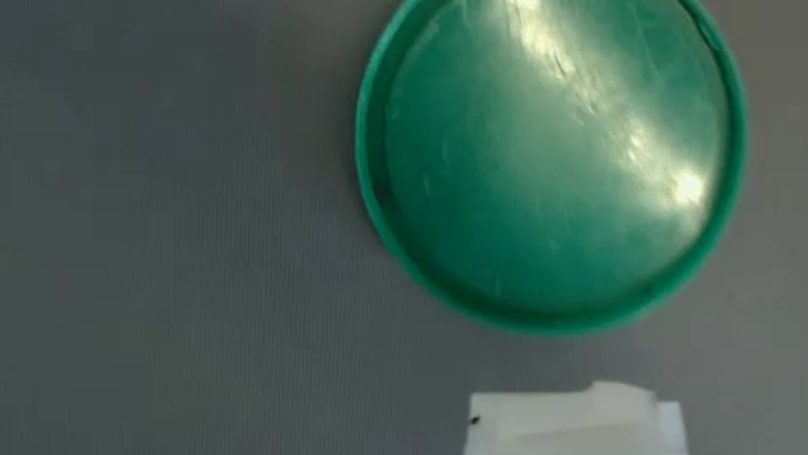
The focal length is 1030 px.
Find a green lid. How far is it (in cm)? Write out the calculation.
Location: (552, 138)
Edges: (357, 133), (744, 133)
Span in the image = 744 - 357 = 387 px
Actual span ≈ 8.5 cm
Distance from the camera = focal length · actual span / span in the image = 1030 · 8.5 / 387 = 22.6 cm
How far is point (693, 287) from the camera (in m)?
0.244
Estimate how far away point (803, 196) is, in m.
0.240
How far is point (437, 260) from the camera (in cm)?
23.5
